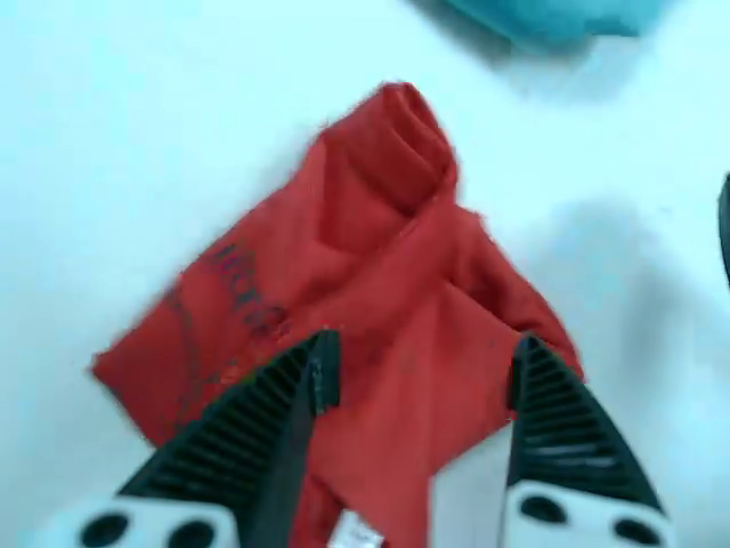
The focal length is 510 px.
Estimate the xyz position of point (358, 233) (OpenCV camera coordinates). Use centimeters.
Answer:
(-0.2, -1.8, 21.8)

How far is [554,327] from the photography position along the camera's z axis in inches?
8.29

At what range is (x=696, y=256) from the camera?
0.22 m

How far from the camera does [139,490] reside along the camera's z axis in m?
0.08

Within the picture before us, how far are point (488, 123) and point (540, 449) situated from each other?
161mm

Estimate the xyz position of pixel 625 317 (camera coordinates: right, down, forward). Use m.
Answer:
(0.111, 0.018, 0.220)

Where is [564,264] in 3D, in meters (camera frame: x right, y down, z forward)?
(0.085, -0.005, 0.221)

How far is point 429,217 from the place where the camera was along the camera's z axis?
201mm

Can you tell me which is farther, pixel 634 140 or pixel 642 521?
pixel 634 140

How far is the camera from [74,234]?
23.5 centimetres

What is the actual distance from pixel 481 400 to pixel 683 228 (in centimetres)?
11.1

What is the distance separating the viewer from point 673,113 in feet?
0.70

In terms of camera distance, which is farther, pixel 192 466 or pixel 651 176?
pixel 651 176

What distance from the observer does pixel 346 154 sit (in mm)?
217

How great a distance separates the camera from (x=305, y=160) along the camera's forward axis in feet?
0.72

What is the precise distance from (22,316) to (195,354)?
3.65 inches

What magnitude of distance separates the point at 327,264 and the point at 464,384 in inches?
2.91

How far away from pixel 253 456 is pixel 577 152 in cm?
18.7

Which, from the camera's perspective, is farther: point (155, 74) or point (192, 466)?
point (155, 74)

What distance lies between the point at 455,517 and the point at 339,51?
8.26 inches

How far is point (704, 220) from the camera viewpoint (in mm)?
215
